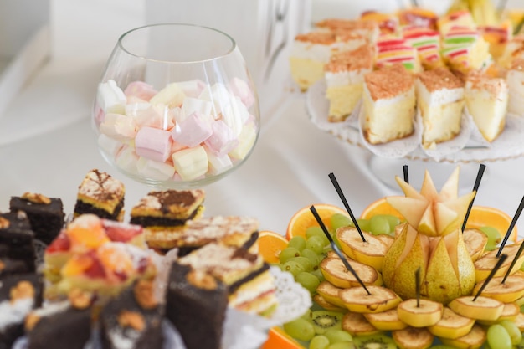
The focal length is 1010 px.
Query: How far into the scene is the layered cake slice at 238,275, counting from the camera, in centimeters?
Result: 73.5 cm
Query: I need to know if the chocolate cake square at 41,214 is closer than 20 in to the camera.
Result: no
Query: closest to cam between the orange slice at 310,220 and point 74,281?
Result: point 74,281
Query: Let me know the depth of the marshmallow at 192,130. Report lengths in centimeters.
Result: 94.5 cm
